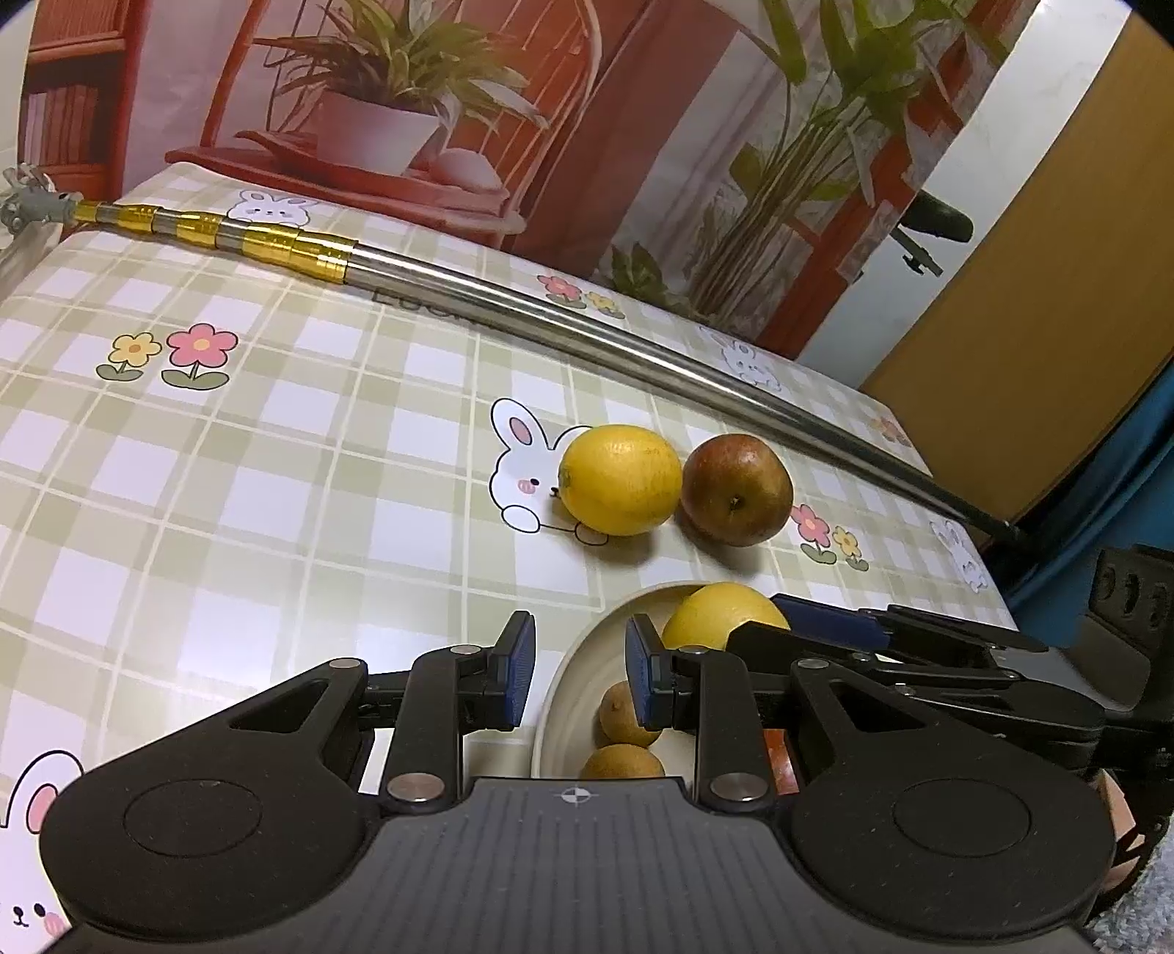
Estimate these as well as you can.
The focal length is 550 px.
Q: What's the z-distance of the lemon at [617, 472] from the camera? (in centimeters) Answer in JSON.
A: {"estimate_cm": 25.0}
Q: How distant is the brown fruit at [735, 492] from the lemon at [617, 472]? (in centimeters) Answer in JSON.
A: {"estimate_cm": 7.9}
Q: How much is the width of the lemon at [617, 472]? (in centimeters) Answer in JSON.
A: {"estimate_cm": 6.0}
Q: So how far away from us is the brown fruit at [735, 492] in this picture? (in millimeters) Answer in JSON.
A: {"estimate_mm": 290}
